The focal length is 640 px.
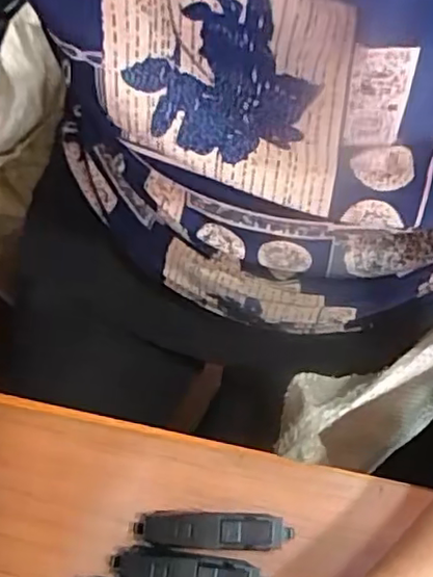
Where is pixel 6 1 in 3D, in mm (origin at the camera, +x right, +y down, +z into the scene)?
(-225, -299, 790)

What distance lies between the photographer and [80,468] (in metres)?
0.35

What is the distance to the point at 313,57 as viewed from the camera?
235 millimetres

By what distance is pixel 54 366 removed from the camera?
0.52 meters

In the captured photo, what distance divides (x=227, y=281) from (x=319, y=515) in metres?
0.16

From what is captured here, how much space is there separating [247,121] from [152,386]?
302mm

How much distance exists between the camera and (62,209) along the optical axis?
53.7 centimetres

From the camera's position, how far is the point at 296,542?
1.046 feet

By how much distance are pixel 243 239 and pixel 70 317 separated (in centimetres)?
22.0

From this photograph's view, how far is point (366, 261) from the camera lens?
360mm

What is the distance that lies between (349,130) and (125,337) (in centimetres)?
32.7

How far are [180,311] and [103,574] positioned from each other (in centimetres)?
26.9

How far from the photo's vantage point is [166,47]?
0.28 meters

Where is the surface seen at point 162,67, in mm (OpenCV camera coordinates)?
(-21, -86, 284)

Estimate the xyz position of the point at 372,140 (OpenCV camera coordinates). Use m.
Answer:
(0.061, -0.055, 0.262)

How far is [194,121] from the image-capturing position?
29.8 centimetres

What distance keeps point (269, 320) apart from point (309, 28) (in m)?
0.23

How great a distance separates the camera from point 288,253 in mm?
358
